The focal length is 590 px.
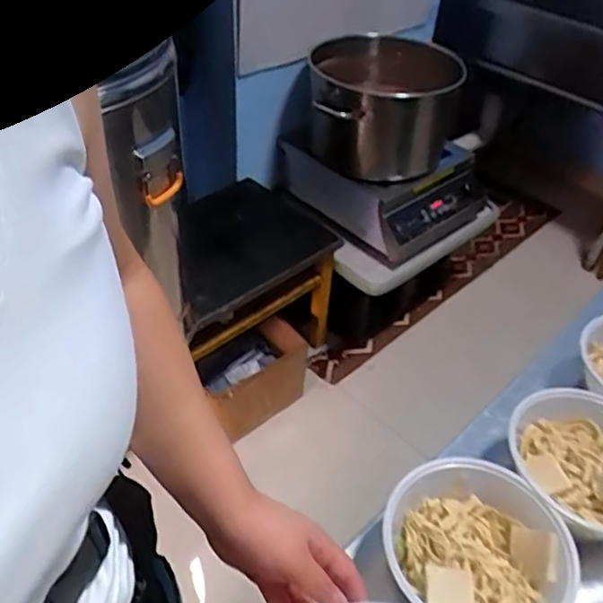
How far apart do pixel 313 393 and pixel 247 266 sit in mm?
442

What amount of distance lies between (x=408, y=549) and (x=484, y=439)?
184mm

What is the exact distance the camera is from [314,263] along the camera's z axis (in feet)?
4.934

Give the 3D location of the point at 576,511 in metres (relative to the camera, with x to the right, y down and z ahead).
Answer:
(0.269, 0.205, 0.582)

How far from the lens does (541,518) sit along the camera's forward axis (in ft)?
1.809

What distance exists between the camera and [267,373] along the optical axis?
155.1 cm

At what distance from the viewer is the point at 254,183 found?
1604 millimetres

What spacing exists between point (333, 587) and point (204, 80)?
1260 mm

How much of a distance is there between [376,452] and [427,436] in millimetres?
147

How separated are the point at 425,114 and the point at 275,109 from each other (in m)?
0.392

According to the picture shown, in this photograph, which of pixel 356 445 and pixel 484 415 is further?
pixel 356 445

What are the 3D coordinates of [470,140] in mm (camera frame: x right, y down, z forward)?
(573, -546, 2016)

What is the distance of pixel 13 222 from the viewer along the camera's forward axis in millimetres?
223

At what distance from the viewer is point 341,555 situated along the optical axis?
49.5cm

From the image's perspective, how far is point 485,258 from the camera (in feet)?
6.359

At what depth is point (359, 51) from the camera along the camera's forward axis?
150.2 cm

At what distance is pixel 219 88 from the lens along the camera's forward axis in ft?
4.792

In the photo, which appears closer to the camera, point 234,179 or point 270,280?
point 270,280

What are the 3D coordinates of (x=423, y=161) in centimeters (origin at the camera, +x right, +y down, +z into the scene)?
(31.6, -36.5, 154.8)

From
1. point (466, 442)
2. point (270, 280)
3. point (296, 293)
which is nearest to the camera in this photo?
point (466, 442)

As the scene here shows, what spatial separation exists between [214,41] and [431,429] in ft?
3.751

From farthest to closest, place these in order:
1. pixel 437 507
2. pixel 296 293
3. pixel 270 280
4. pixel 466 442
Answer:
pixel 296 293 > pixel 270 280 > pixel 466 442 > pixel 437 507

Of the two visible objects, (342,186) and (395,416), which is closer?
(342,186)
